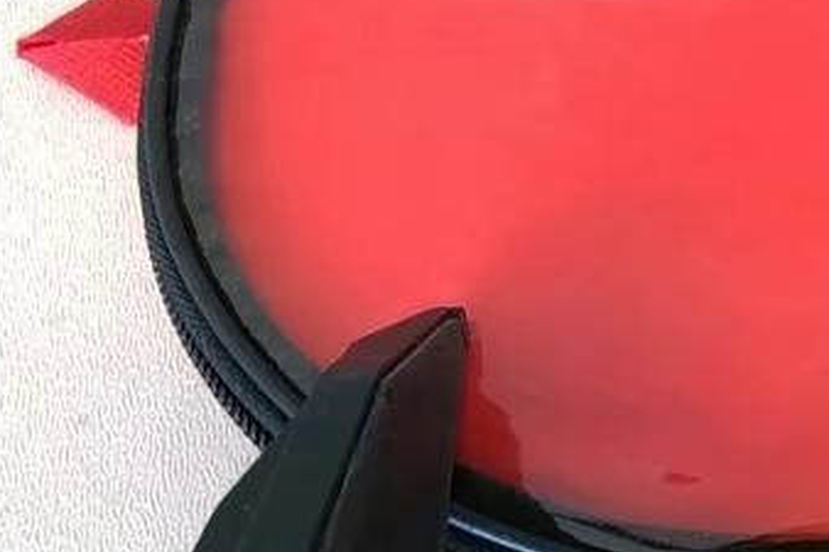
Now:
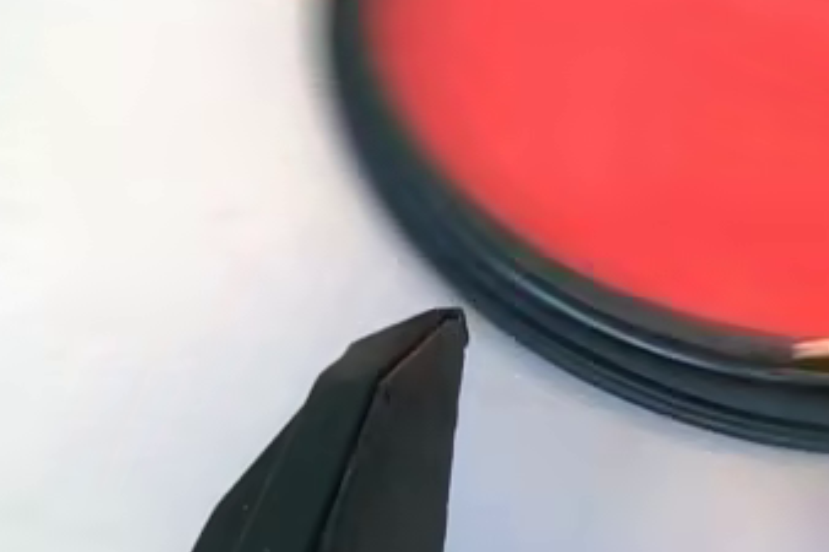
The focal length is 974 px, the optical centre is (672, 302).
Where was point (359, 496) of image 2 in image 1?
on the gripper
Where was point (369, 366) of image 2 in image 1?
on the gripper
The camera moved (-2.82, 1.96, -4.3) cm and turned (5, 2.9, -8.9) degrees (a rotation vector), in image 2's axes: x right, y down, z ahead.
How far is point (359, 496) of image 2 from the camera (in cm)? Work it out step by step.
Match in image 1: it moves with the camera, so can't triangulate
Depth by eye ~ 8.5 cm
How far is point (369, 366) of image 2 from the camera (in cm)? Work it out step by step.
Match in image 1: it moves with the camera, so can't triangulate
Depth by eye ~ 9.9 cm
